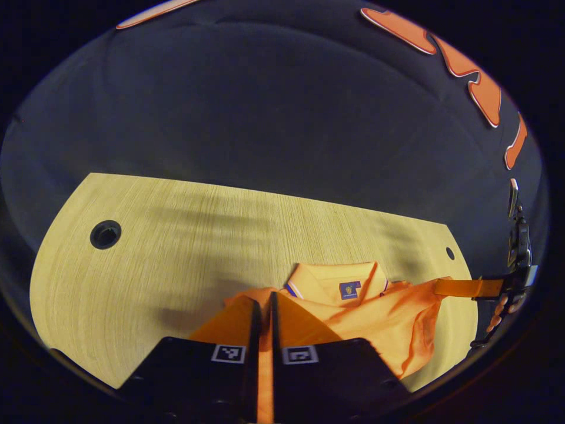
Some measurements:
Determine whether point (x=406, y=230) or point (x=348, y=95) is closer to the camera.
a: point (x=406, y=230) b: point (x=348, y=95)
=> b: point (x=348, y=95)
What's the depth to point (x=146, y=283)?
a: 39.7 cm b: 16.8 cm c: 25.8 cm d: 10.9 cm
=> b: 16.8 cm
How far from the camera would you say point (x=352, y=245) is?
a: 49.7 cm b: 121.8 cm c: 77.8 cm d: 31.8 cm
=> d: 31.8 cm
Which sits closer to the camera, point (x=402, y=255) or point (x=371, y=290), in this frame?
a: point (x=402, y=255) b: point (x=371, y=290)
=> b: point (x=371, y=290)
Please determine how far apart point (x=348, y=95) and point (x=402, y=255) are.
a: 35.7 cm b: 70.7 cm c: 50.3 cm
=> a: 35.7 cm
What depth does the camera see point (x=150, y=229) at?
a: 22.2 cm b: 35.8 cm
=> a: 22.2 cm
